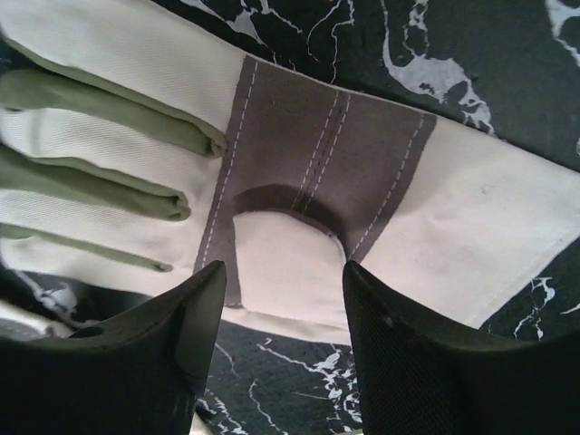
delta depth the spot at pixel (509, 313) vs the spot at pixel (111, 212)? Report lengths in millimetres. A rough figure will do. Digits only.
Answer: 45
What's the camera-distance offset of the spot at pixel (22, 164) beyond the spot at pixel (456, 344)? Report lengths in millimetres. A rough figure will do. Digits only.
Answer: 78
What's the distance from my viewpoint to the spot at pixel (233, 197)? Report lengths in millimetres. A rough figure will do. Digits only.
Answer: 153
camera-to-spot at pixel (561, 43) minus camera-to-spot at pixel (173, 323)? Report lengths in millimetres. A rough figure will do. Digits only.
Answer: 42
